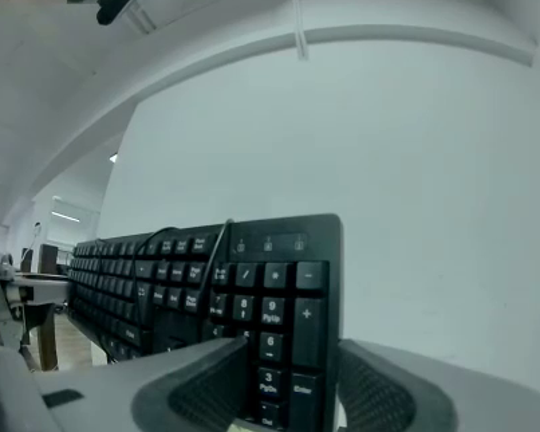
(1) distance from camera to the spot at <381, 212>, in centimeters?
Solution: 47.9 centimeters
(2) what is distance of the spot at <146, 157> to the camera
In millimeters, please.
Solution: 858 millimeters
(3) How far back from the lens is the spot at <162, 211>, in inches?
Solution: 28.4 inches
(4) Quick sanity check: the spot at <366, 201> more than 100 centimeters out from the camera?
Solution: no
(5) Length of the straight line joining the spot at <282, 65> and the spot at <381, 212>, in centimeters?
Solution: 74.8 centimeters
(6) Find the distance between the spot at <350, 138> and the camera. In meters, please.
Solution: 0.572 meters
